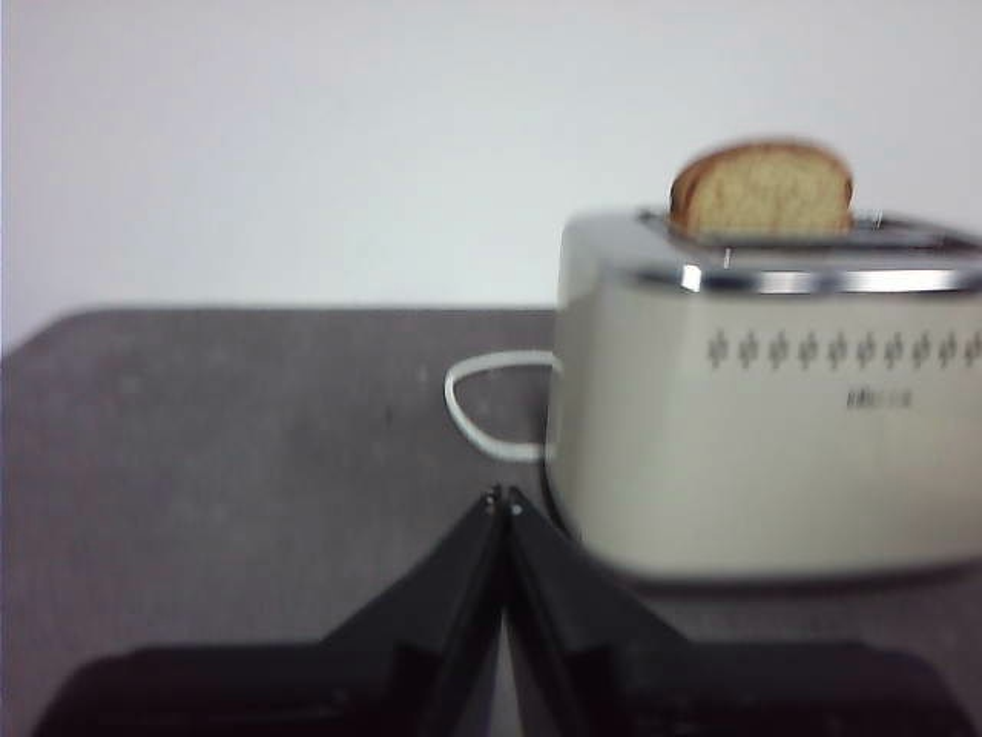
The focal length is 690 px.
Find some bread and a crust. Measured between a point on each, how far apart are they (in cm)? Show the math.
Bread: at (761, 185), depth: about 36.7 cm
Crust: at (683, 185), depth: about 37.7 cm
Offset in the image plane: about 3.8 cm
Depth offset = 37.7 - 36.7 = 1.0 cm
Total distance = sqrt(offset in the image plane^2 + depth offset^2) = sqrt(3.8^2 + 1.0^2) = 3.9 cm
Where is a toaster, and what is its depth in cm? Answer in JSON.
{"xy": [764, 399], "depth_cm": 31.6}
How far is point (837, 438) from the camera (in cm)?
32.9
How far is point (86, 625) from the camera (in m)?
0.342
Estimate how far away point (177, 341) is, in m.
0.670
